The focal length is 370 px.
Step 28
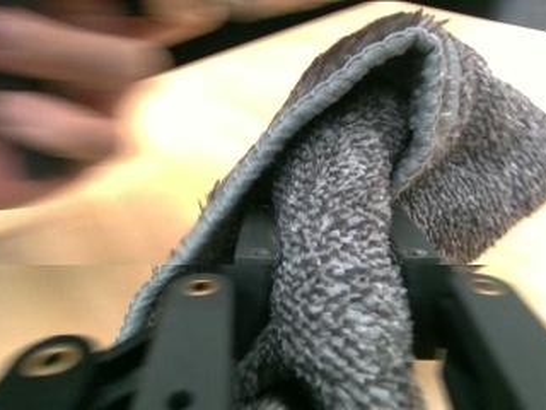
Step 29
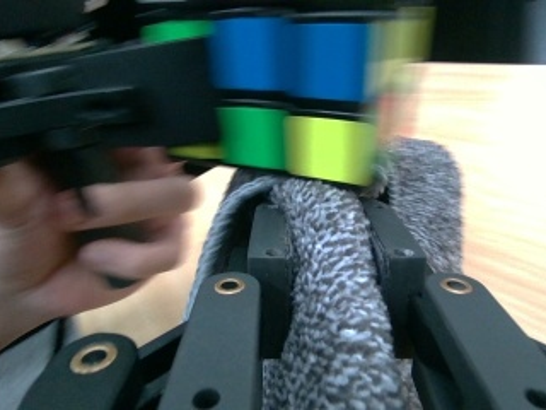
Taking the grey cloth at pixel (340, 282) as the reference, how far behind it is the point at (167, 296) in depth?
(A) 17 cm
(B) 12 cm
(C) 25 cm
(C) 25 cm
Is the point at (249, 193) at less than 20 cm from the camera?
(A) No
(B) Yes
(B) Yes
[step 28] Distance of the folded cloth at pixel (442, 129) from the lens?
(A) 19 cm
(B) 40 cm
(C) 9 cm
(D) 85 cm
(C) 9 cm
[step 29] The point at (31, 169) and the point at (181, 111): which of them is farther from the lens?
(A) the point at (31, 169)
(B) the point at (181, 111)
(A) the point at (31, 169)
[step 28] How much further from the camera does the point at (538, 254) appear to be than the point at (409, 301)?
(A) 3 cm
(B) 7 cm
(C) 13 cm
(C) 13 cm
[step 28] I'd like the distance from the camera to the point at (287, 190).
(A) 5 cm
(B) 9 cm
(B) 9 cm
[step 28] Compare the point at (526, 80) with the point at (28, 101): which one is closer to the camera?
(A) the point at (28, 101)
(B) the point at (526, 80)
(A) the point at (28, 101)
